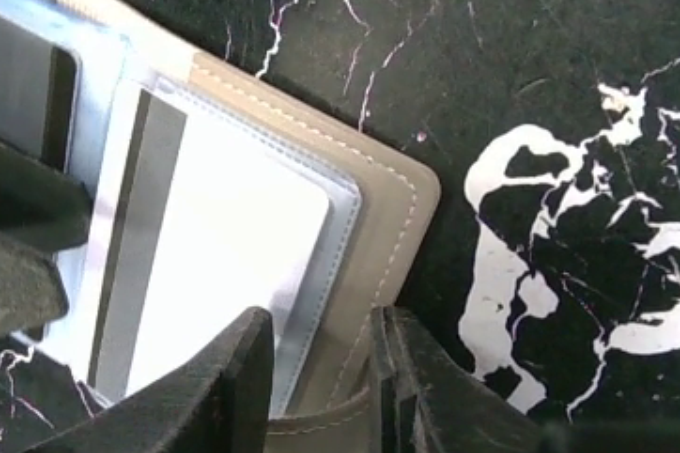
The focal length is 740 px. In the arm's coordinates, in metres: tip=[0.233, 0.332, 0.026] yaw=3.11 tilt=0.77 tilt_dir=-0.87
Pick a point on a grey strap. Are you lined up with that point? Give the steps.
Grey strap: at (324, 448)
Spot straight below the gripper: (329, 313)
Error right in the image ≈ 0.006 m
Error up in the image ≈ -0.024 m
Image right, in the arm's axes = (cos(yaw), sin(yaw)) = (cos(3.11), sin(3.11)) = (-1.000, 0.032)
Image up, in the arm's axes = (-sin(yaw), cos(yaw)) = (-0.032, -1.000)
Move = error right · image right + error up · image up = 0.006 · (-1.000, 0.032) + (-0.024) · (-0.032, -1.000) = (-0.005, 0.024) m
Goal = tip + move = (0.233, 0.332) + (-0.005, 0.024) = (0.228, 0.356) m
Length of the move = √((-0.005)² + 0.024²) = 0.025 m
Lined up (within 0.02 m)? 0.025 ≥ 0.02, so no
